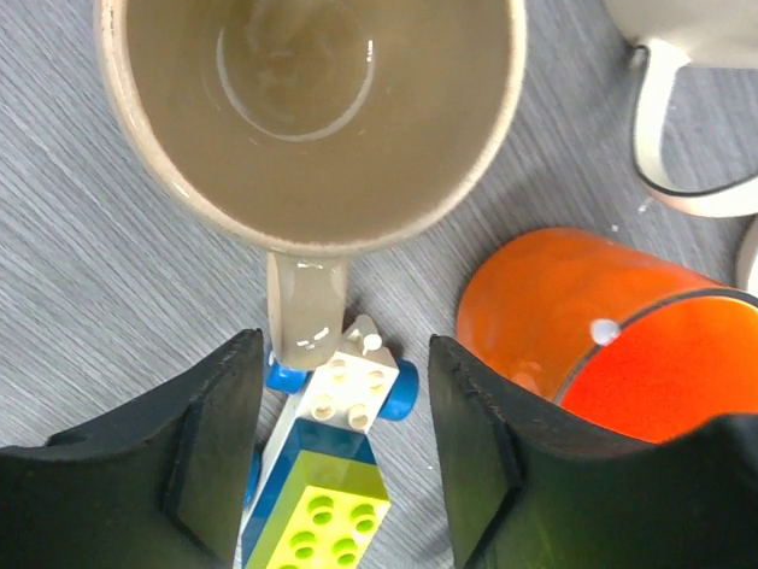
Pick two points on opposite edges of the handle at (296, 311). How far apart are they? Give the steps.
True size: about 2.0 cm
Endpoints: (269, 311), (344, 311)
Size in the image = 344 - 269 = 75 px
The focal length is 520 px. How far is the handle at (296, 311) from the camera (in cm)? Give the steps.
Distance from the camera = focal length * true size / size in the image = 520 * 2.0 / 75 = 13.9 cm
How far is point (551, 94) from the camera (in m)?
0.205
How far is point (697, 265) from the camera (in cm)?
24.9
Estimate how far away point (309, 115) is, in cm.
17.9
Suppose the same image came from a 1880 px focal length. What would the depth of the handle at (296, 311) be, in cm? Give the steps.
Distance from the camera = focal length * true size / size in the image = 1880 * 2.0 / 75 = 50.1 cm
